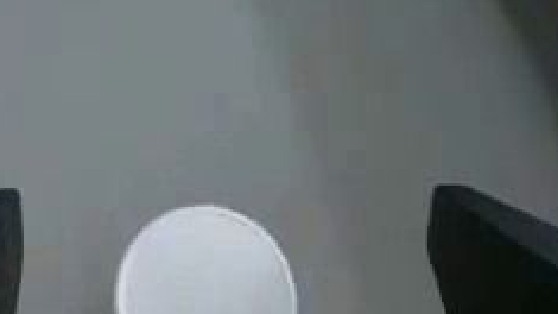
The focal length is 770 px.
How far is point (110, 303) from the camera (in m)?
0.169
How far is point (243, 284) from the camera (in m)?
0.112
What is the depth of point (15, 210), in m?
0.098
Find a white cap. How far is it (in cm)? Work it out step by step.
Pixel: (205, 300)
Edges: (115, 299), (295, 299)
Size in pixels = 295 − 115 = 180 px
True size ≈ 2.6 cm
Depth = focal length × true size / size in pixels = 770 × 2.6 / 180 = 11.1 cm
